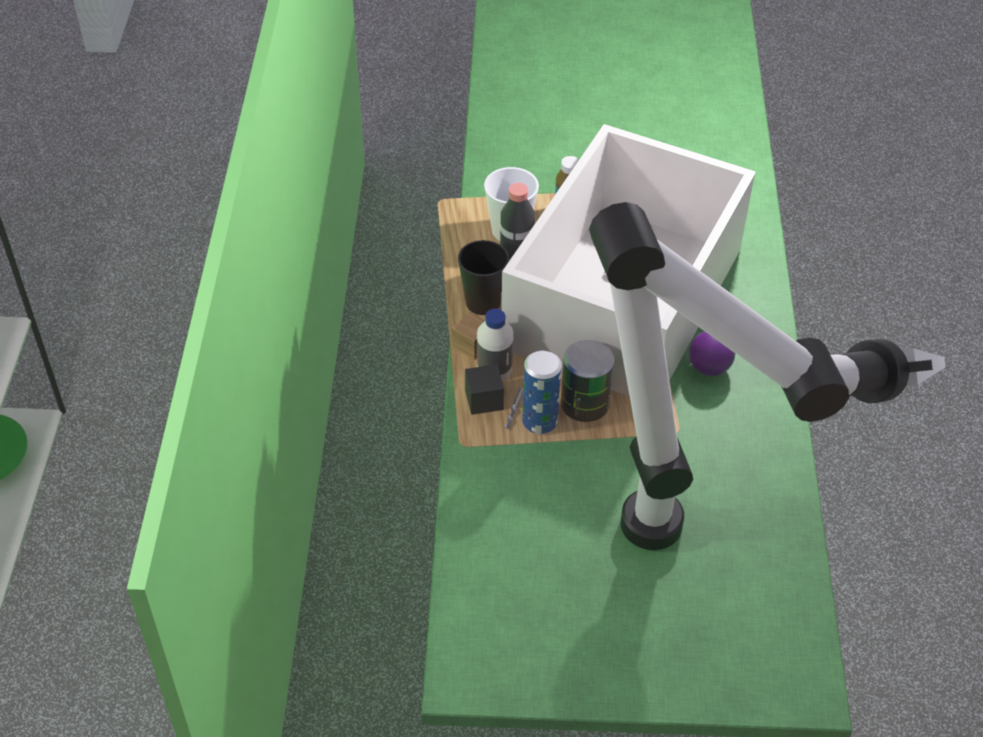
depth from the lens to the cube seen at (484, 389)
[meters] 2.13 metres
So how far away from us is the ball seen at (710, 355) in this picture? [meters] 2.17 metres
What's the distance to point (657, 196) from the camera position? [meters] 2.38 metres
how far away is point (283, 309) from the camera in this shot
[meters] 2.50 metres
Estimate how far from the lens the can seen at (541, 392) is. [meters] 2.06 metres
